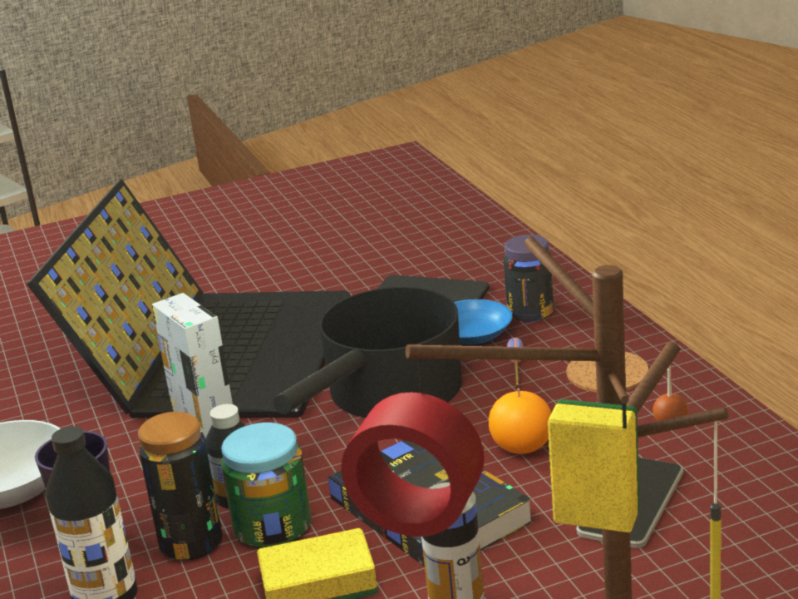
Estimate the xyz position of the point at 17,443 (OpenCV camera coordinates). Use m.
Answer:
(-0.454, 0.171, 1.645)

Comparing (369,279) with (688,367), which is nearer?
(688,367)

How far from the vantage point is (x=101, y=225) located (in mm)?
1837

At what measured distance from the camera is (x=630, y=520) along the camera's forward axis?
3.451 ft

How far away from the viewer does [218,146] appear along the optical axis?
13.935 ft

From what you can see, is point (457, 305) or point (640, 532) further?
point (457, 305)

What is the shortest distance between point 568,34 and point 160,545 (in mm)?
4573

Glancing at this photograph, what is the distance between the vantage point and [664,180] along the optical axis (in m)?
4.185

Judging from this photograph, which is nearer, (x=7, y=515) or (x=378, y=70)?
(x=7, y=515)

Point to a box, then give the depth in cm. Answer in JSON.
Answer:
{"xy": [192, 358], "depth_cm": 155.3}

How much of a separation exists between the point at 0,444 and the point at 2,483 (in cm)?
6.1

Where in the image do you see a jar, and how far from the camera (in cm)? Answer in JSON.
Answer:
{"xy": [527, 280], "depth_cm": 181.2}

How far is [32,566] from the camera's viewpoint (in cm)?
145.7

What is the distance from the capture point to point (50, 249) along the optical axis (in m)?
2.232

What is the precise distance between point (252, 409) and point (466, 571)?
0.492m

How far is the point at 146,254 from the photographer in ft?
6.253

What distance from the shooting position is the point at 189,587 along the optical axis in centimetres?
139.7

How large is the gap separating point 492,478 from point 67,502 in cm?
44.1

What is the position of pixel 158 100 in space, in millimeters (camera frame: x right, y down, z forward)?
(-806, -667, 4639)
